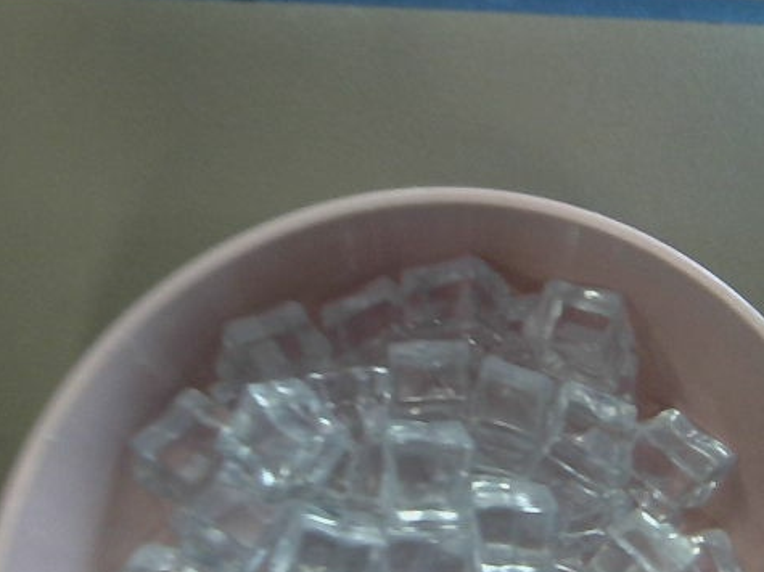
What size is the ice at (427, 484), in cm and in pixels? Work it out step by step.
True size ≈ 2.6 cm
Endpoints: (427, 423), (427, 521)
Size in pixels = 521 - 423 = 98 px
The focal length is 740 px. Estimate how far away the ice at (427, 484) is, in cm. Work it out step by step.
Distance from the camera = focal length × true size / size in pixels = 740 × 2.6 / 98 = 19.6 cm
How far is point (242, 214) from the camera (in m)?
0.26
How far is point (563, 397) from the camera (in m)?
0.21
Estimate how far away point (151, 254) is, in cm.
25.3
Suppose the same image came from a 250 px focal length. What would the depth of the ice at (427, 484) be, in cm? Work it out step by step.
Distance from the camera = focal length × true size / size in pixels = 250 × 2.6 / 98 = 6.6 cm
